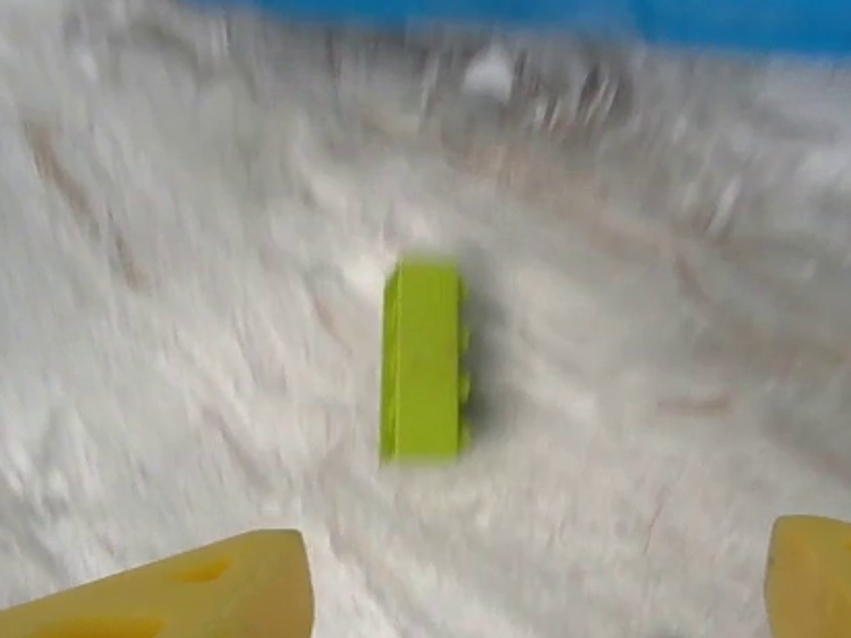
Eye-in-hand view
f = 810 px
gripper opening for the long green lego near x=423, y=363: 27 millimeters.
approx. length of the long green lego near x=423, y=363: 64 millimeters.
